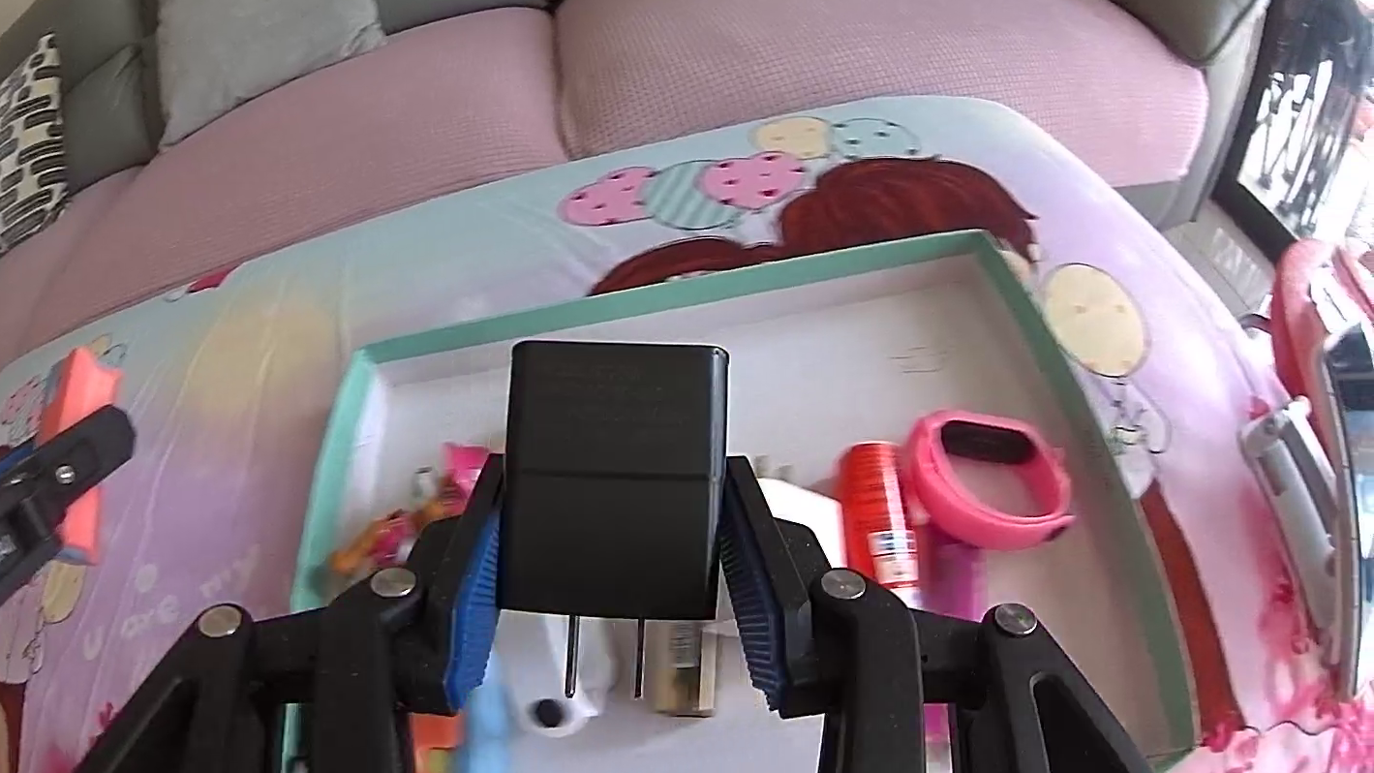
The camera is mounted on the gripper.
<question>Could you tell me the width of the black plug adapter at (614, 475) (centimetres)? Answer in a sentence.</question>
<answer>The width across the black plug adapter at (614, 475) works out to 3.8 centimetres.</answer>
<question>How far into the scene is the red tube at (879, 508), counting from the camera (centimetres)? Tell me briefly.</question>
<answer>The red tube at (879, 508) sits 16.6 centimetres from the camera.</answer>
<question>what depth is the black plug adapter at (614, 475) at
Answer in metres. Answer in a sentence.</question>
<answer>In camera coordinates, the black plug adapter at (614, 475) has a depth of 0.098 metres.</answer>
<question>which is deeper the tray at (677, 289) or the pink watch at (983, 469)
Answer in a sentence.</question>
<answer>Of the tray at (677, 289) and the pink watch at (983, 469), the more distant from the viewpoint is the tray.</answer>
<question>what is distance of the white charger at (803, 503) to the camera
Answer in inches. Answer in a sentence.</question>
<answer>In this image, the depth of the white charger at (803, 503) is roughly 6.4 inches.</answer>
